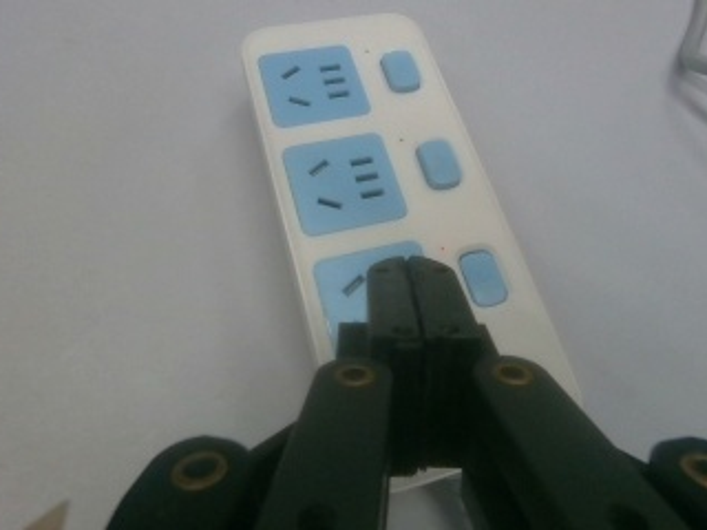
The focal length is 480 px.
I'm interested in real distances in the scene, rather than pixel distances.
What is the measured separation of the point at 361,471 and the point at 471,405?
0.083ft

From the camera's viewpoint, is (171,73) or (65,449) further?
(171,73)

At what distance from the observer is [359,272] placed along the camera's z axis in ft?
0.469

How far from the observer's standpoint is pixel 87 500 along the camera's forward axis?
14.1 centimetres

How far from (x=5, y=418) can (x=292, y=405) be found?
0.087 meters

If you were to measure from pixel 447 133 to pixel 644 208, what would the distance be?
0.096m

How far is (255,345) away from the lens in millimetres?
162

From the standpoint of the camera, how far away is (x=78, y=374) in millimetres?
154

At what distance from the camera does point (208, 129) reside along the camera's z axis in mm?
194

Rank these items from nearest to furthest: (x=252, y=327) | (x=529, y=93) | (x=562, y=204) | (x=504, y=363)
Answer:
(x=504, y=363), (x=252, y=327), (x=562, y=204), (x=529, y=93)

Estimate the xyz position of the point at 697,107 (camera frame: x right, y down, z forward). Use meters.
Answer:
(0.162, -0.075, 0.221)

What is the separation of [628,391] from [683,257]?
0.064m

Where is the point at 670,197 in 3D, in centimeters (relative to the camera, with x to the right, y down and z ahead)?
(13.5, -2.9, 20.0)

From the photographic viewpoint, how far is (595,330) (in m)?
0.174

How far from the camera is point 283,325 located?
16.5 cm

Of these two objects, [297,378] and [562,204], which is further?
[562,204]

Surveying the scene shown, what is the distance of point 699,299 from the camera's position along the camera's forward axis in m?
0.182
